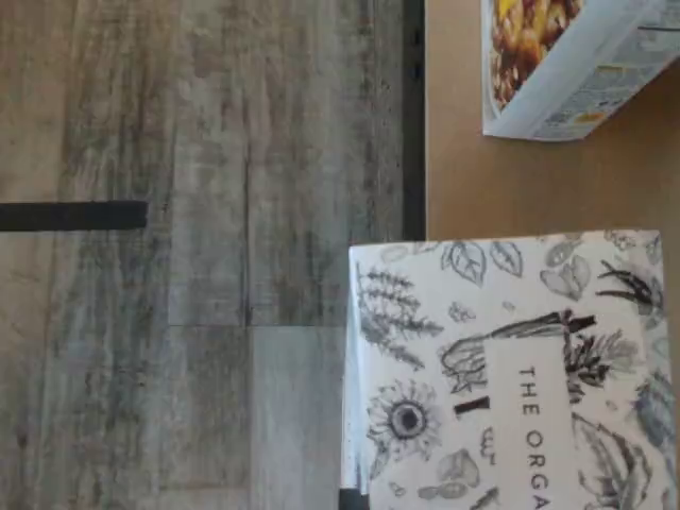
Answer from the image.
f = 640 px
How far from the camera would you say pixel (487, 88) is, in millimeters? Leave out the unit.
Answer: 356
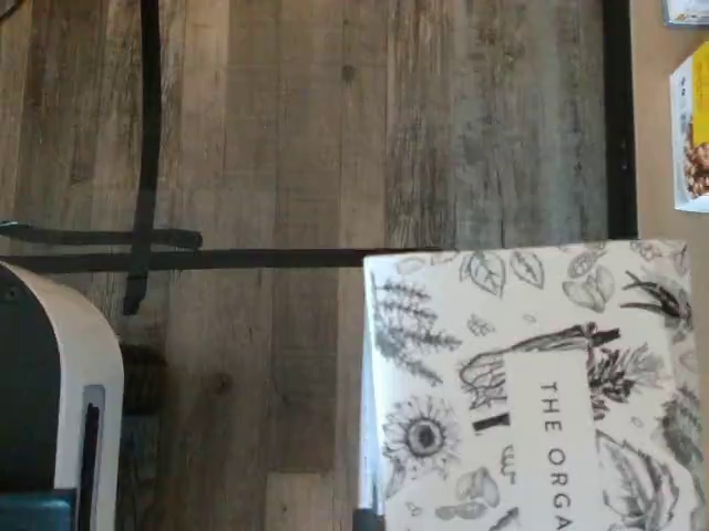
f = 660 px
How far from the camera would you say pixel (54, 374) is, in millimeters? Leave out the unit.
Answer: 329
